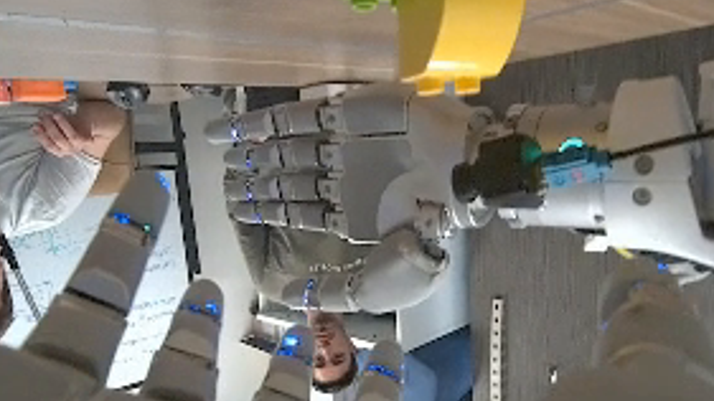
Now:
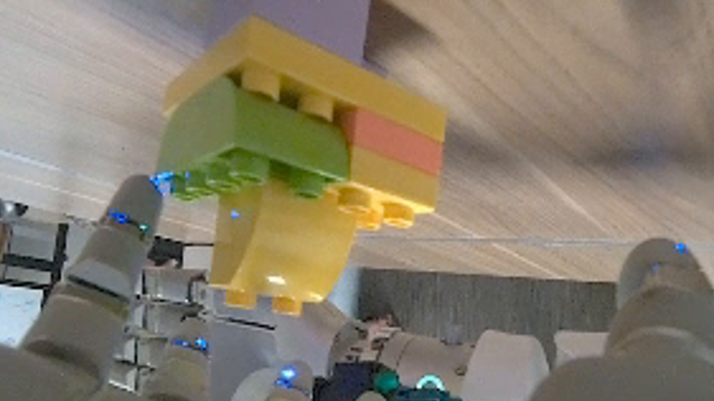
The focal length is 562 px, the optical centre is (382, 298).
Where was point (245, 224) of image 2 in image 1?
[434, 8]
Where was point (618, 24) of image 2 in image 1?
out of view
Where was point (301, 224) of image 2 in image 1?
[478, 0]
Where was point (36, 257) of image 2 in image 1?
[159, 141]
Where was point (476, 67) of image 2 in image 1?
out of view
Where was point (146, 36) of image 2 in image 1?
out of view
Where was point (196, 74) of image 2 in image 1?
out of view
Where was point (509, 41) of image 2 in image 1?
out of view
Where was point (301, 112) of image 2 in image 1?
out of view
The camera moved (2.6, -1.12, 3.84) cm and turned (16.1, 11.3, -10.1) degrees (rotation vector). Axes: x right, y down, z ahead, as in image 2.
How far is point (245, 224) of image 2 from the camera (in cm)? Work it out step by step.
Match in image 1: (434, 8)
Lens distortion: small, but non-square pixels can throw off triangulation
Depth by eye: about 15.4 cm
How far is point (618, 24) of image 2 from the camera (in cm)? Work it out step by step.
Match in image 1: out of view, so can't triangulate
Depth by eye: about 14.9 cm
